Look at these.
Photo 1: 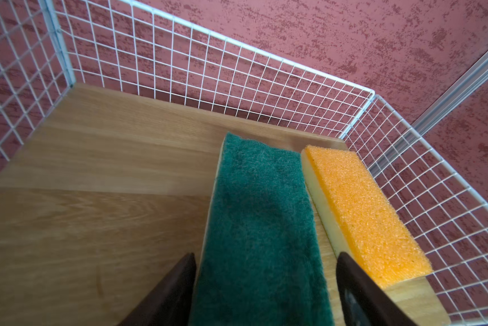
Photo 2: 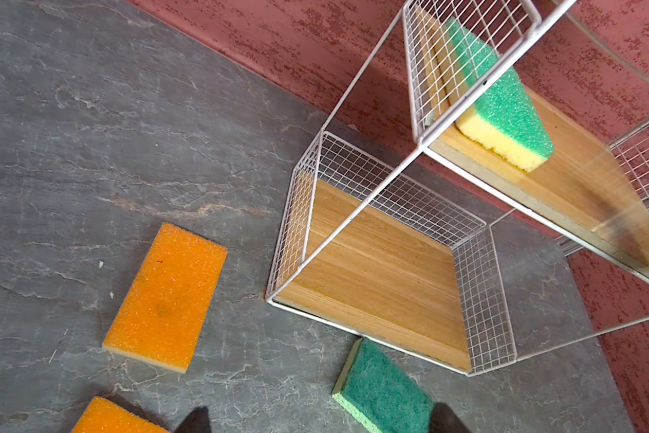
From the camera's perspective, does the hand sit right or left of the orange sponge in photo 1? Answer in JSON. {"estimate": "left"}
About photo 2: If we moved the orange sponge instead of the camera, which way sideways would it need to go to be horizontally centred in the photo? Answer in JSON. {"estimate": "right"}
